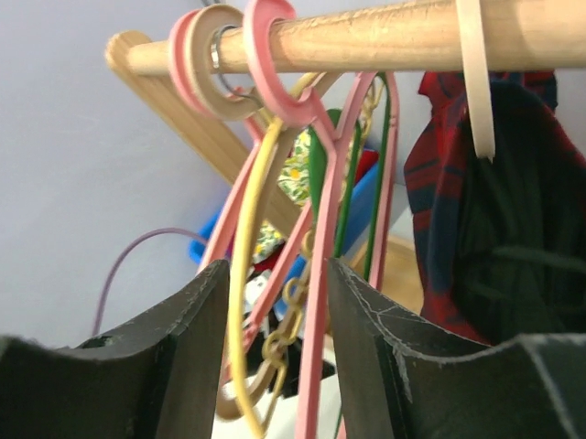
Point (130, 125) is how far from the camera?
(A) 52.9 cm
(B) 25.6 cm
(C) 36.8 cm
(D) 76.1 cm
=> D
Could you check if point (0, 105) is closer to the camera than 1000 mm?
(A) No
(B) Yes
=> B
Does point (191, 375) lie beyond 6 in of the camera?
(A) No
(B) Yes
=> A
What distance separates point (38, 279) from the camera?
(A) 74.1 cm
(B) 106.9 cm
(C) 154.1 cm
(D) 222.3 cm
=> A
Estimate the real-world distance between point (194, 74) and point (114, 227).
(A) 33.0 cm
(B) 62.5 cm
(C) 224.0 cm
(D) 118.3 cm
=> B
